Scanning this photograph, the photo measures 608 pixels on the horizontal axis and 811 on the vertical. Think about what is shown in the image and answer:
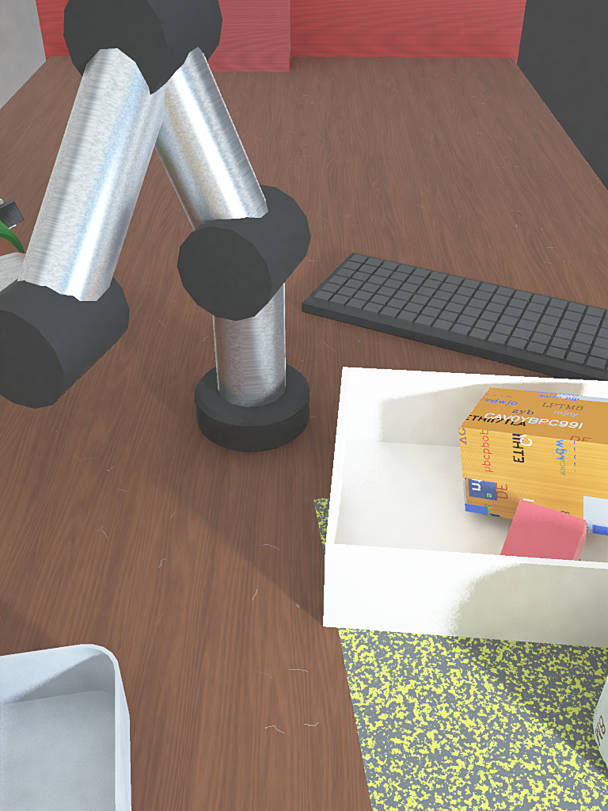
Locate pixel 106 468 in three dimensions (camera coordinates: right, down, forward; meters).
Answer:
(-0.163, 0.052, 0.684)

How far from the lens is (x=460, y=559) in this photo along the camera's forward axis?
50.6 centimetres

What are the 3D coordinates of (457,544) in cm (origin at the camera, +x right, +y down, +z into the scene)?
(11.4, 10.3, 61.2)

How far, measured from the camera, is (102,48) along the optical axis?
0.538 meters

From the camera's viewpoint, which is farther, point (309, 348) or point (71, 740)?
point (309, 348)

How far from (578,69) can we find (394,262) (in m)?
2.125

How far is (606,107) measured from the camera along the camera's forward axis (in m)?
2.713

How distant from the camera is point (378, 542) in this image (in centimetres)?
61.4

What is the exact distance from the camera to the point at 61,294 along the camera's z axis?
1.760ft

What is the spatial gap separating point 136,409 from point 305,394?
0.158 metres

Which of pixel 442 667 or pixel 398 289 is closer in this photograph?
pixel 442 667

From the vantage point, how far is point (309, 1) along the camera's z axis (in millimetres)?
1640

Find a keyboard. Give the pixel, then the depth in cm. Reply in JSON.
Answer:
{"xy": [466, 317], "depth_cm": 84.5}

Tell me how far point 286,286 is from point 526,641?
1.670 feet

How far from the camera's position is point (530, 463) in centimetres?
58.3

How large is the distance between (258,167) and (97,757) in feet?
3.029

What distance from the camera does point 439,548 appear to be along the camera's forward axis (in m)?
0.609
